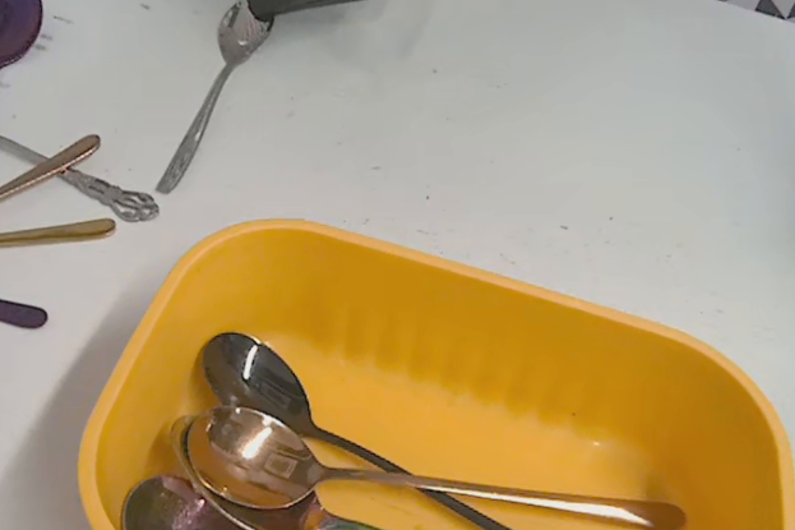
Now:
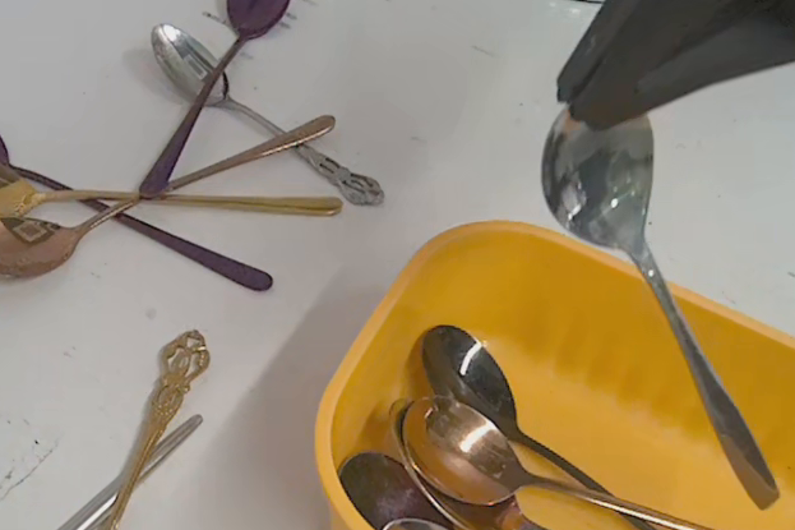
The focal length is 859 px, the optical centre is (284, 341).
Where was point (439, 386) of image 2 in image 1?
[223, 395]
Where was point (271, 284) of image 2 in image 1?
[45, 318]
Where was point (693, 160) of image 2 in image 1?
[452, 131]
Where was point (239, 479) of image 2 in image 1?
[26, 529]
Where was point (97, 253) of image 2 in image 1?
out of view
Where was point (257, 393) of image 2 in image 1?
[37, 436]
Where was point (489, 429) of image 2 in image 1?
[276, 430]
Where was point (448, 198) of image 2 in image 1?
[220, 204]
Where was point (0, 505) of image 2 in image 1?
out of view
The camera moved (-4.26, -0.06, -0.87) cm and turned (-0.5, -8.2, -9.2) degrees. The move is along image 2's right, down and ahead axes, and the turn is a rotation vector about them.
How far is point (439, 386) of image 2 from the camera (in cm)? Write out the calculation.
In image 1: (223, 395)
Lens distortion: small
Corrected for the turn = (223, 395) rotated by (0.5, 8.2, 9.2) degrees = (338, 387)
Disparity in x = 338 - 439 = -101 px
Pixels from centre = 338 - 284 = 54 px
Depth = (focal length * move right - pixels from centre * move ahead) / disparity = (859 * (-4.26) - 54 * (-0.87)) / (-101) = (-3659.34 - (-46.98)) / (-101) = -3612.36 / (-101) = 35.8 cm
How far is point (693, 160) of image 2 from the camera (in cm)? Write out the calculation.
In image 1: (452, 131)
Lens distortion: small, but non-square pixels can throw off triangulation
Depth ~ 49.7 cm
